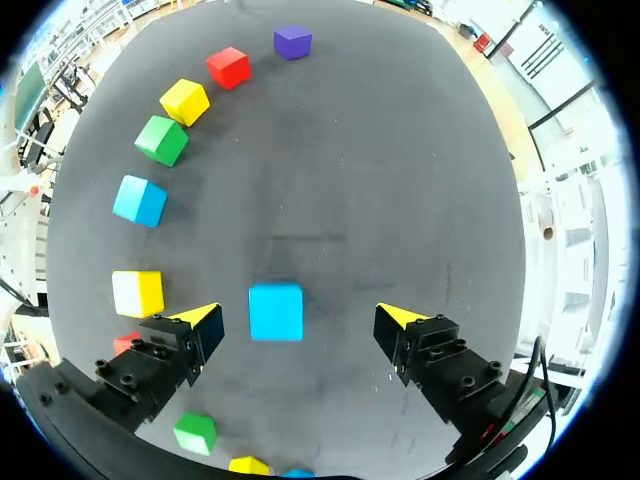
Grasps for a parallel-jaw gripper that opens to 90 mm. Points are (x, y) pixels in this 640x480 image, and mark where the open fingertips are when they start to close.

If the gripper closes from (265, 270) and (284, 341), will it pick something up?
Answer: Yes

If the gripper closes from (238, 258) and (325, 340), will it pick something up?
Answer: Yes

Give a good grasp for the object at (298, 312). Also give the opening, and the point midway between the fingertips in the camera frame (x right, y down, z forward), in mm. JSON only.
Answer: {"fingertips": [[240, 306], [317, 306]], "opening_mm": 51, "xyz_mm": [-18, 48, 131]}

